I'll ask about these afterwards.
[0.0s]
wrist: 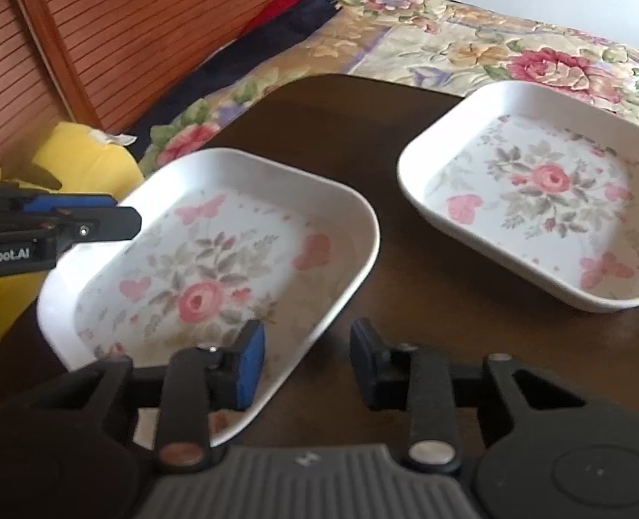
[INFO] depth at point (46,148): 440 millimeters
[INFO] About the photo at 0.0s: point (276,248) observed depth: 205 millimeters
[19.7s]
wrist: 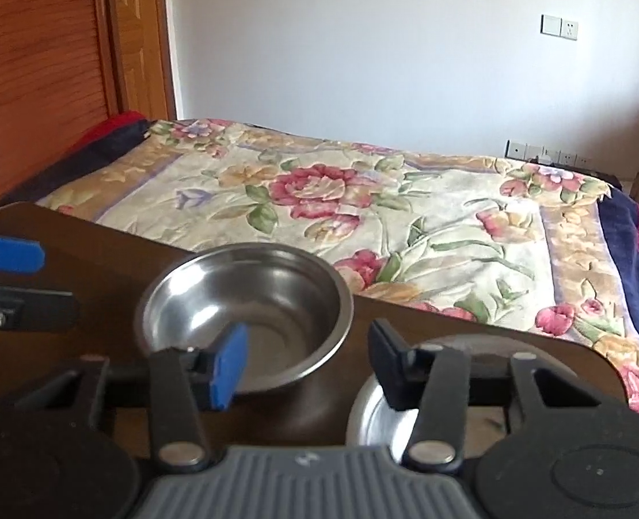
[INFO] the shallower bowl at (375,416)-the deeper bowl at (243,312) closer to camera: The shallower bowl
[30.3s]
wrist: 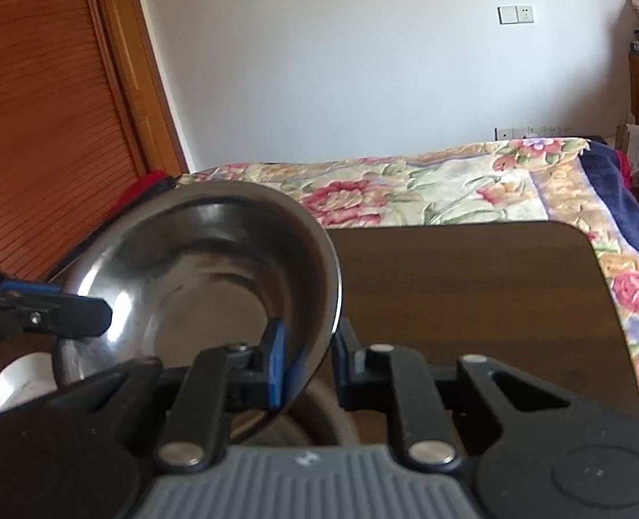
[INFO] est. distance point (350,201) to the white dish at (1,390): 981 millimeters
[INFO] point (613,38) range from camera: 1428 millimeters
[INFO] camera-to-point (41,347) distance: 385 millimeters
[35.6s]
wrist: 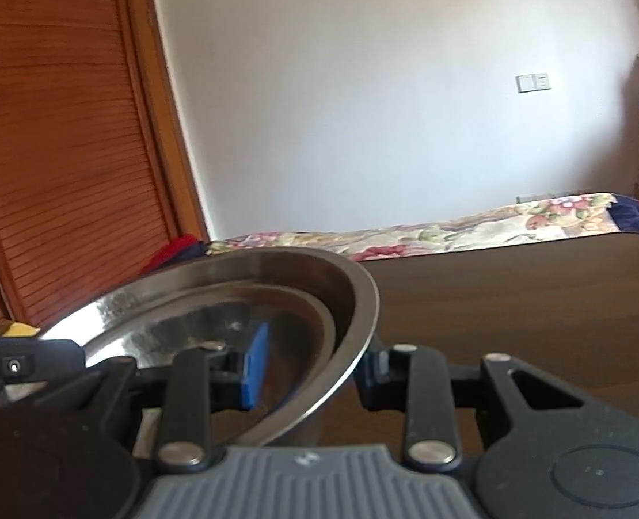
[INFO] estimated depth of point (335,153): 2133 millimeters
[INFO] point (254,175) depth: 2312 millimeters
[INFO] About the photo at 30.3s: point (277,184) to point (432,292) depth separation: 1025 millimeters
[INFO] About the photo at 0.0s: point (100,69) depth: 626 millimeters
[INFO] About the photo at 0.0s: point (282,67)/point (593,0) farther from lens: Point (593,0)
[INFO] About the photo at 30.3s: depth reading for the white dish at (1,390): 290 millimeters
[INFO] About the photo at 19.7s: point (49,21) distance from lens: 822 millimeters
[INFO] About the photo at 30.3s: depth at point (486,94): 1790 millimeters
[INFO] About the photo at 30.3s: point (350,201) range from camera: 1155 millimeters
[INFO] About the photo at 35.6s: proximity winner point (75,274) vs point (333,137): Point (75,274)
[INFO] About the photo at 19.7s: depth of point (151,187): 970 millimeters
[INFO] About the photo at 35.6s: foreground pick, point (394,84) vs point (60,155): Point (60,155)
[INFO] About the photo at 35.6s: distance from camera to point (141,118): 1270 millimeters
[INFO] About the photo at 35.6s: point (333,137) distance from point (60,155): 1420 millimeters
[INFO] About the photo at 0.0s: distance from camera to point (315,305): 180 millimeters
